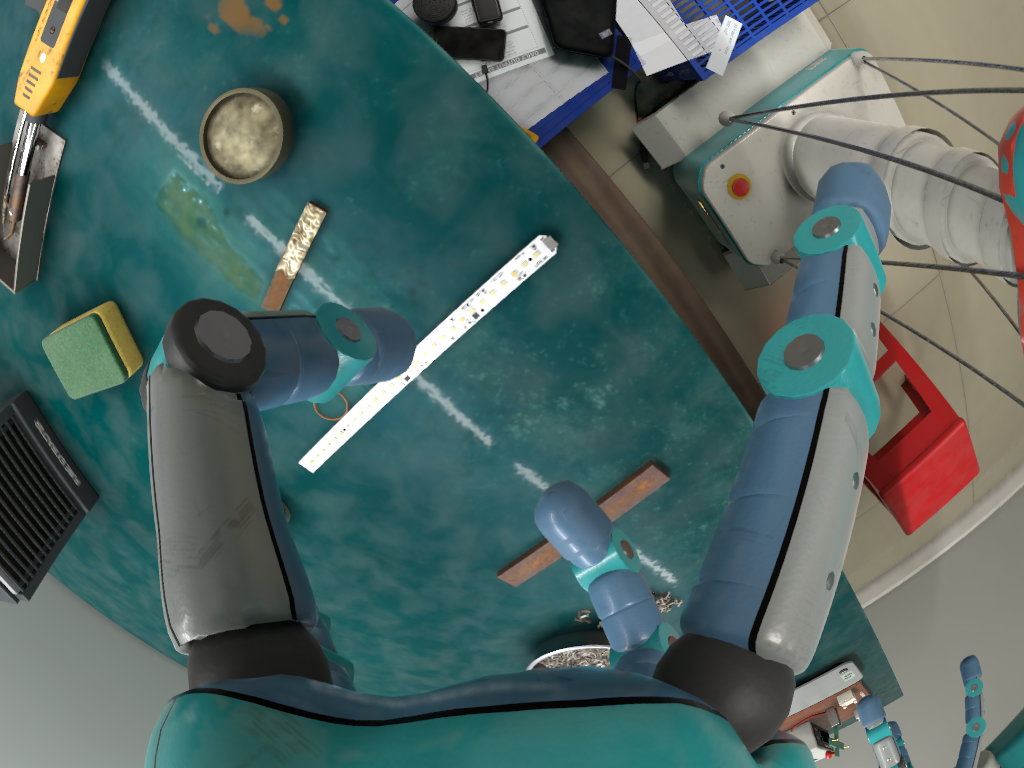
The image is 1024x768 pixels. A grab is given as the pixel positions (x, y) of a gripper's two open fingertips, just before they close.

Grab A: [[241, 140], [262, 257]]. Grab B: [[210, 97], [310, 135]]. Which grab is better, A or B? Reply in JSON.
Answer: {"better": "B", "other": "finger_hits_object"}

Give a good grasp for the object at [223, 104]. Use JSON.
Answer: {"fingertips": [[245, 73], [259, 194]]}

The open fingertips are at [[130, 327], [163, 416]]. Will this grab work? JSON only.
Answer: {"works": false, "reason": "slips"}

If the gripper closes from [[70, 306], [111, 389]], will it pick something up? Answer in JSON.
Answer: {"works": true}

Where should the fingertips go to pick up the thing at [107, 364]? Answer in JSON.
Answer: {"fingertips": [[75, 304], [118, 387]]}

